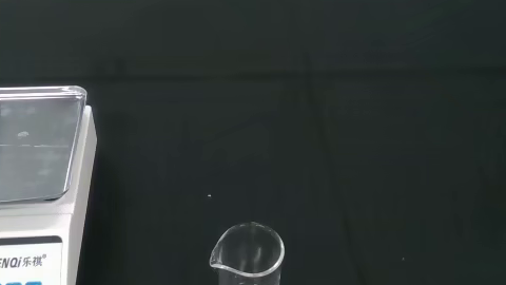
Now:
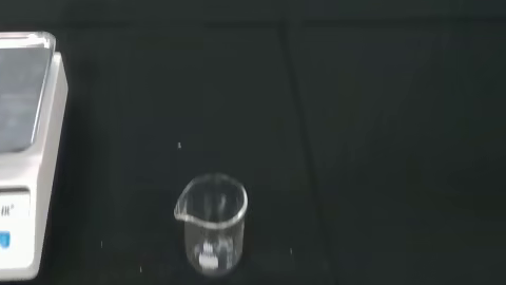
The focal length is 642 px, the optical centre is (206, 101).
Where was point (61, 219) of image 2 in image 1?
[91, 270]
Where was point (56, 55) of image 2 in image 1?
[87, 107]
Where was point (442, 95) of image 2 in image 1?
[473, 145]
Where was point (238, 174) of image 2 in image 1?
[271, 224]
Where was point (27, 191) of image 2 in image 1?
[60, 241]
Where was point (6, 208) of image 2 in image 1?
[38, 258]
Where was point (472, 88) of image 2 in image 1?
[504, 137]
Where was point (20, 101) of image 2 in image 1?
[53, 151]
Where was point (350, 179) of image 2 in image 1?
[385, 230]
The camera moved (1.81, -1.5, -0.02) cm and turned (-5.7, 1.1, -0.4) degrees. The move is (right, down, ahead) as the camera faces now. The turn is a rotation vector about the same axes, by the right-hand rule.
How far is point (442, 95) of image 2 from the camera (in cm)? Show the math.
Match in image 1: (473, 145)
Lens distortion: small
Without the rotation = (473, 145) rotated by (5.7, -1.1, 0.4) degrees = (458, 83)
Parallax in x = 458 - 442 = 16 px
Pixels from centre = 458 - 206 = 252 px
Depth = (focal length * move right - pixels from centre * move ahead) / parallax = (642 * 1.81 - 252 * (-0.02)) / 16 = (1162.02 - (-5.04)) / 16 = 1167.06 / 16 = 72.9 cm
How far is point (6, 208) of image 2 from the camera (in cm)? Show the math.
Match in image 1: (38, 258)
Lens distortion: small
Without the rotation = (38, 258) rotated by (5.7, -1.1, 0.4) degrees = (27, 191)
Parallax in x = 27 - 6 = 21 px
Pixels from centre = 27 - 206 = -179 px
Depth = (focal length * move right - pixels from centre * move ahead) / parallax = (642 * 1.81 - (-179) * (-0.02)) / 21 = (1162.02 - 3.58) / 21 = 1158.44 / 21 = 55.2 cm
